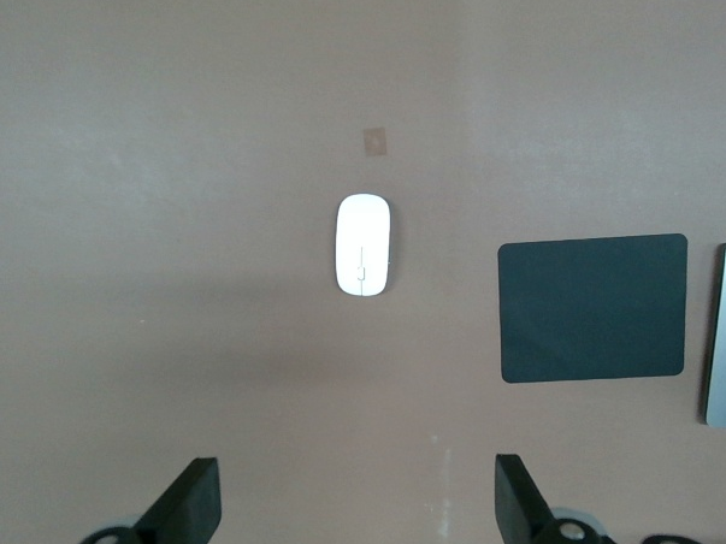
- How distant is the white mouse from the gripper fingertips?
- about 369mm
